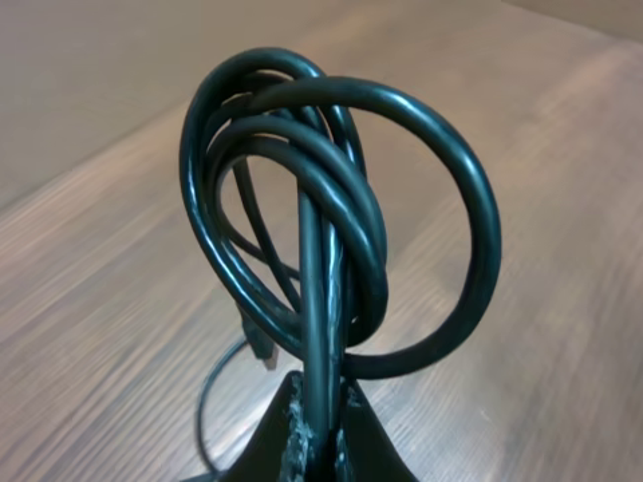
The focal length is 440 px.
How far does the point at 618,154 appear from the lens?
0.491 m

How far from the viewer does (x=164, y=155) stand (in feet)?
1.745

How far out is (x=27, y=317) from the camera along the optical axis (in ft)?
1.330

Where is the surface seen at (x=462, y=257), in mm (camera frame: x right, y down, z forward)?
(136, 16, 417)

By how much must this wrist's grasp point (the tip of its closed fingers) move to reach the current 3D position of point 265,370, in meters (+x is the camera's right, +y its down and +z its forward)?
(-0.047, 0.073, 0.266)

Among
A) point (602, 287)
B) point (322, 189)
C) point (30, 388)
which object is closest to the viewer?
point (322, 189)

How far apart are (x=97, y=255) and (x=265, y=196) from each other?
182 millimetres

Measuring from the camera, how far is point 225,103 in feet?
0.342

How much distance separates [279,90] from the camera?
3.54 inches

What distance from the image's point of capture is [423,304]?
389mm

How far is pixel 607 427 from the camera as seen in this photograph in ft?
1.041

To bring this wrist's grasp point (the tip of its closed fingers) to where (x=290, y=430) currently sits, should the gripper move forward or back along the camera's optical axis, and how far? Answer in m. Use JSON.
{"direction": "back", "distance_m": 0.027}

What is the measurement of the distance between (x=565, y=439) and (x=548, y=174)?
28.4 cm

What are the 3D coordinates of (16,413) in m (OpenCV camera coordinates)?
(-0.245, 0.139, 0.352)

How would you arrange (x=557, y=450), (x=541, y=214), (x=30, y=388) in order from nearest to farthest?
(x=557, y=450), (x=30, y=388), (x=541, y=214)

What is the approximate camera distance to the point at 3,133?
0.457 metres

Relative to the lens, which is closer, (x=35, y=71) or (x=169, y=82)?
(x=35, y=71)

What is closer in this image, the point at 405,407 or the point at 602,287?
the point at 405,407

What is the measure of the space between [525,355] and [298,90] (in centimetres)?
34.3

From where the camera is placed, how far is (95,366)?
14.67 inches

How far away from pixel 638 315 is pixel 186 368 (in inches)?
15.41

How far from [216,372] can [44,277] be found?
0.211 m

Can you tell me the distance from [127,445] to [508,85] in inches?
23.60

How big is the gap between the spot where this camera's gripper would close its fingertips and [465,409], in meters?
0.279

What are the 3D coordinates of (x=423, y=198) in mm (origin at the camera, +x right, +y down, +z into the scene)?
(110, -45, 466)

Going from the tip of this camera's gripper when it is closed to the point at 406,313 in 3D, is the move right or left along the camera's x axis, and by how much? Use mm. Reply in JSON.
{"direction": "right", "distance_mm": 74}

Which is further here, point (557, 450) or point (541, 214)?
point (541, 214)
